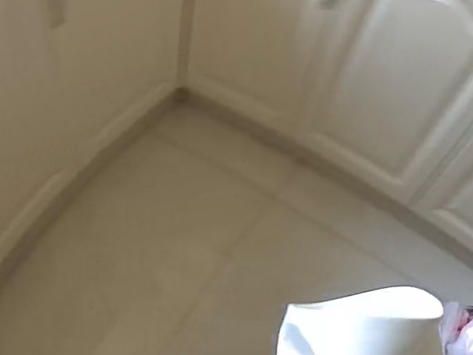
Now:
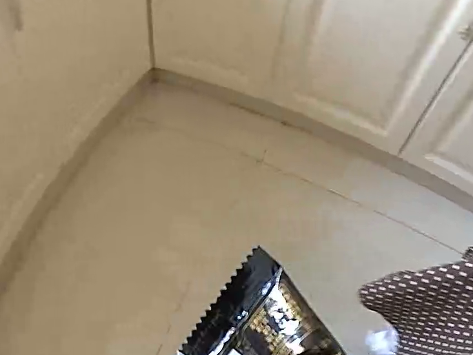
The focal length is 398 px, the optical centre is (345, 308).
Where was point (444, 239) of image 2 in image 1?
[445, 294]
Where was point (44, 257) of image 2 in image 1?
[49, 257]
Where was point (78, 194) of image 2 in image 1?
[91, 200]
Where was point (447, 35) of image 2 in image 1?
[471, 92]
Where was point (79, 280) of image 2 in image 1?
[81, 286]
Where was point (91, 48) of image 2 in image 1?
[125, 57]
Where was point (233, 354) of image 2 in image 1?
moved
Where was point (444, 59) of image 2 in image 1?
[467, 117]
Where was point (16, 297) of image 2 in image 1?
[16, 292]
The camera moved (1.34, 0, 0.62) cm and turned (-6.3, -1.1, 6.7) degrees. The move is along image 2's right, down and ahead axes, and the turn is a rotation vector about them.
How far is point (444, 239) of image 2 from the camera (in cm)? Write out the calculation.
Match in image 1: (445, 294)
Lens distortion: small
Without the rotation = (445, 294) rotated by (6.3, 1.1, -6.7) degrees = (449, 237)
Parallax in x = 449 − 444 = 5 px, too small to triangulate
Depth ≈ 110.6 cm
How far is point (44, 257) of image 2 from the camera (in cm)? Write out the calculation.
Match in image 1: (49, 257)
Lens distortion: too large to triangulate
Depth ≈ 77.2 cm
